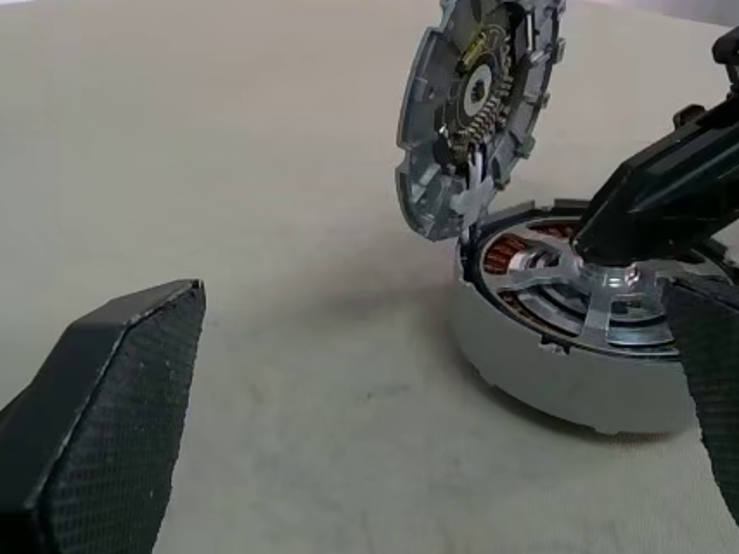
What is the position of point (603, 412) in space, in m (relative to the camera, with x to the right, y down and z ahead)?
(0.065, 0.038, 0.190)

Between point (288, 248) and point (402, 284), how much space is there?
0.165 ft

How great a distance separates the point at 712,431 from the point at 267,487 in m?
0.118

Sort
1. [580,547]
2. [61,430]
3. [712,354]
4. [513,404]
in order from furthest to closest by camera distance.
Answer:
[513,404] → [580,547] → [712,354] → [61,430]

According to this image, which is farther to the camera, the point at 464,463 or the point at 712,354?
the point at 464,463

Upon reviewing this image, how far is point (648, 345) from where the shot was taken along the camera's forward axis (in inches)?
7.33

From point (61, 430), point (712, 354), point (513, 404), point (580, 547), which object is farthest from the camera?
point (513, 404)

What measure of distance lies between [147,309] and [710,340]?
73 millimetres

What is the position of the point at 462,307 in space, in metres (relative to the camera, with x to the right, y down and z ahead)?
(0.029, 0.009, 0.210)

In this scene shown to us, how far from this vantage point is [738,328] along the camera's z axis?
84 mm

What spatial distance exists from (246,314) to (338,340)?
1.37 inches

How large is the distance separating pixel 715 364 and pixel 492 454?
10.7cm

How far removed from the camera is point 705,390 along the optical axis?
0.304 ft

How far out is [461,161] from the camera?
19.9 cm

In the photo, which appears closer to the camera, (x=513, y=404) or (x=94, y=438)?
(x=94, y=438)

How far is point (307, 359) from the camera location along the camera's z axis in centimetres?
22.0

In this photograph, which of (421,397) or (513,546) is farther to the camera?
(421,397)

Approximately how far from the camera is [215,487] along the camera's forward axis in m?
0.178

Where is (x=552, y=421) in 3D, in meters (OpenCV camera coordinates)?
(0.053, 0.042, 0.200)

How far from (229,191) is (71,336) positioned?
0.801 feet

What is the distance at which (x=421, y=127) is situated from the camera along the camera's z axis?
17.4 centimetres

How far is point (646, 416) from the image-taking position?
0.615ft

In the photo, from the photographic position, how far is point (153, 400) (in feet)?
0.267
